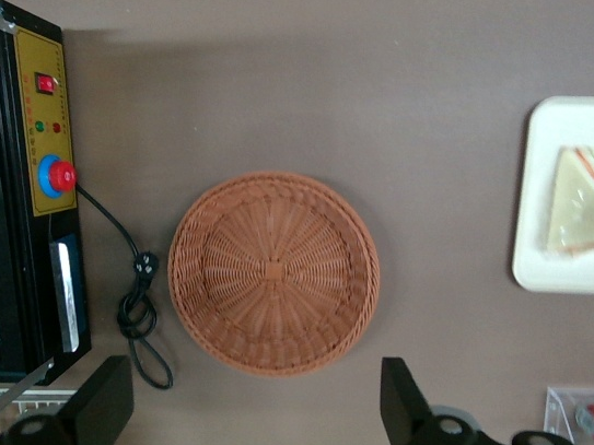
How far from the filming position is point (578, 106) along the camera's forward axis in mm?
569

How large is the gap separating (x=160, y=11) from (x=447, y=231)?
1.676 feet

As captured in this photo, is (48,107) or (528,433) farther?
(48,107)

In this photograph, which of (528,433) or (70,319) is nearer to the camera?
(528,433)

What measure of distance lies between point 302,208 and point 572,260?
390 mm

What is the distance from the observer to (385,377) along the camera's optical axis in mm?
137

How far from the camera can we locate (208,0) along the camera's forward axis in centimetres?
58.3

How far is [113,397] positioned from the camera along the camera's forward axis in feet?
0.428

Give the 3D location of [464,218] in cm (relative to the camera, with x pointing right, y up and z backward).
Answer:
(23.8, 0.6, -60.6)

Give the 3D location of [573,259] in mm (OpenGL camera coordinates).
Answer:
(392, -53, -602)

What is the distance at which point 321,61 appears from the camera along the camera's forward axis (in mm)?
585

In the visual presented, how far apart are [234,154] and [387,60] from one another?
0.816ft

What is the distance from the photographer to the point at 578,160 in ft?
1.904

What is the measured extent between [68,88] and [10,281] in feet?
0.942

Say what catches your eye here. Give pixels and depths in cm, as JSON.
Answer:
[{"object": "sandwich", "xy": [590, 202], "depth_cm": 58.8}, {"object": "reddish-brown wicker basket", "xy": [275, 271], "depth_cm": 62.2}]

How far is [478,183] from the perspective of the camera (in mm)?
597

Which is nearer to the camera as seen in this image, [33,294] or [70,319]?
[33,294]

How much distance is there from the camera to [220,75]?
0.597 meters
